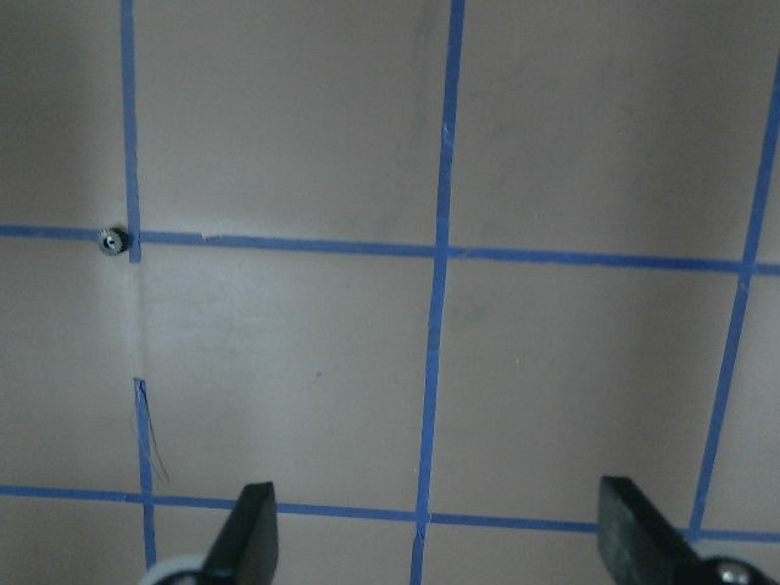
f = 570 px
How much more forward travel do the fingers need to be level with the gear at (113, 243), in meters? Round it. About 0.30 m.
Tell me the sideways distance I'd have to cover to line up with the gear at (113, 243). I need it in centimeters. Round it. 24 cm to the left.
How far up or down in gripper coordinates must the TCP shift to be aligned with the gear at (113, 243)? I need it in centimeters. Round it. 6 cm up.
